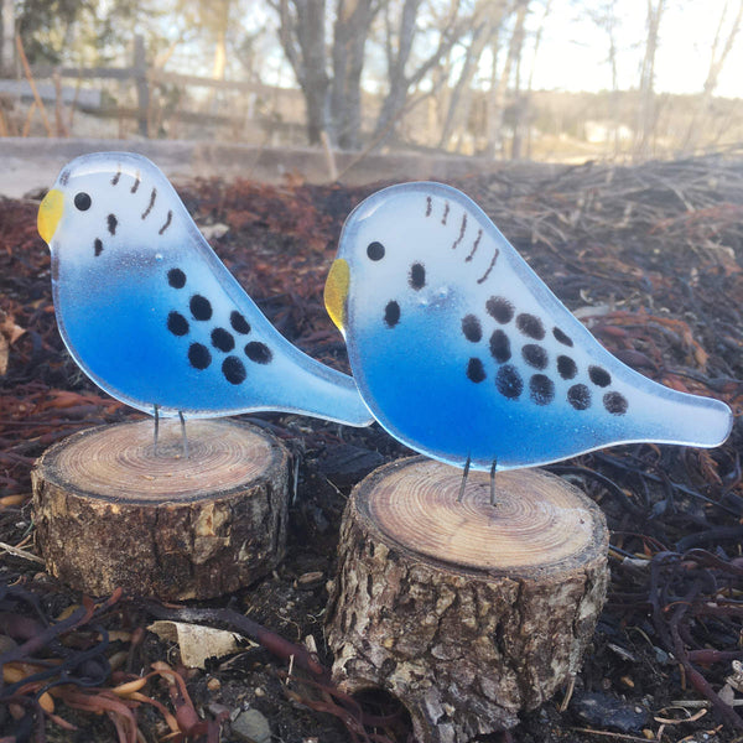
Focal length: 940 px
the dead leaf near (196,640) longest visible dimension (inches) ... 1.3
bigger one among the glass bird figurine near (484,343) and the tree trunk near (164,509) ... glass bird figurine
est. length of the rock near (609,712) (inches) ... 1.0
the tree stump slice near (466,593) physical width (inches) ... 3.6
